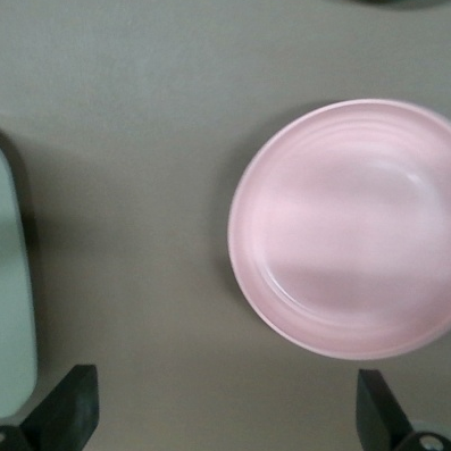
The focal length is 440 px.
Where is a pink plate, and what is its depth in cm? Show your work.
Pixel: (367, 216)
Endpoints: (366, 100), (366, 358)
Apparent size = 358 - 100 = 258 px
True size ≈ 20.2 cm
Distance = focal length · true size / apparent size = 440 · 20.2 / 258 = 34.4 cm
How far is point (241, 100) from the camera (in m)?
0.329
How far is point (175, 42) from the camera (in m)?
0.320
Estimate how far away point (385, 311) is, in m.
0.363
